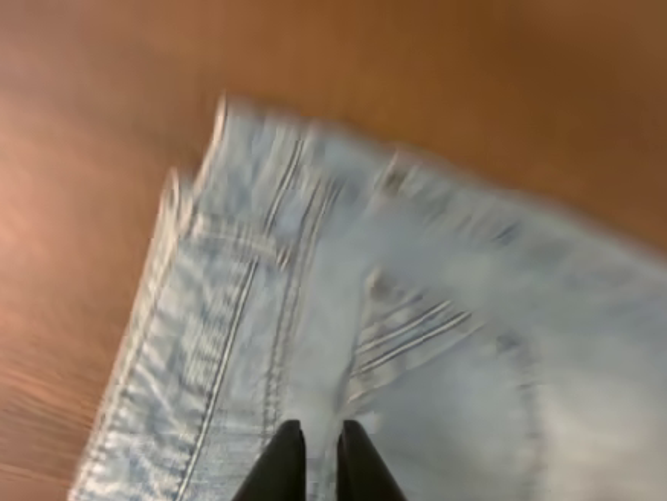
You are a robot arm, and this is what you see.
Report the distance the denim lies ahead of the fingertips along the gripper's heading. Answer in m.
0.168 m from the fingertips.

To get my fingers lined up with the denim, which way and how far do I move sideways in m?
0.155 m right or so.

